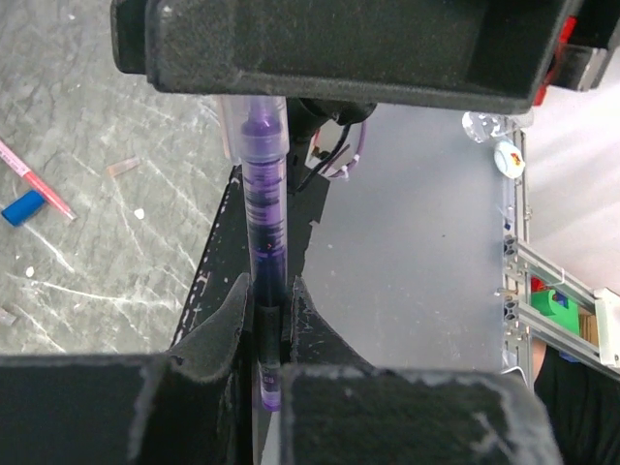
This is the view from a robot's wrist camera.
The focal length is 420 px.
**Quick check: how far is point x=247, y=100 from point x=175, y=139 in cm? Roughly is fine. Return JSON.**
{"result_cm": 40}

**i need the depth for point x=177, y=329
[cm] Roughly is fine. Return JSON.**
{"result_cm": 39}

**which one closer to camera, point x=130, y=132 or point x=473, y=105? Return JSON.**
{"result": "point x=473, y=105"}

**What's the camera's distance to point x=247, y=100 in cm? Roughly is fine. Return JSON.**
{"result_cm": 8}

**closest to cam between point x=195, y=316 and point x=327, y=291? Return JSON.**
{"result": "point x=195, y=316"}

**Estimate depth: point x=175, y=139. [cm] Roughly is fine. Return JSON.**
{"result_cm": 45}

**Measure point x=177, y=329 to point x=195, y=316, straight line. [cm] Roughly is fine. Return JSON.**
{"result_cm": 2}

